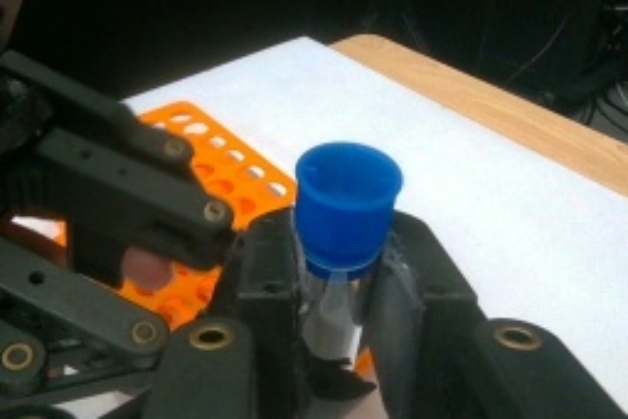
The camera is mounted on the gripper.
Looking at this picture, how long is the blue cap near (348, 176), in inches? Approx. 0.7 inches.
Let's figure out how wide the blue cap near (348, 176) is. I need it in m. Approx. 0.013 metres.
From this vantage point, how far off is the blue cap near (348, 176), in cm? Approx. 7.3 centimetres.
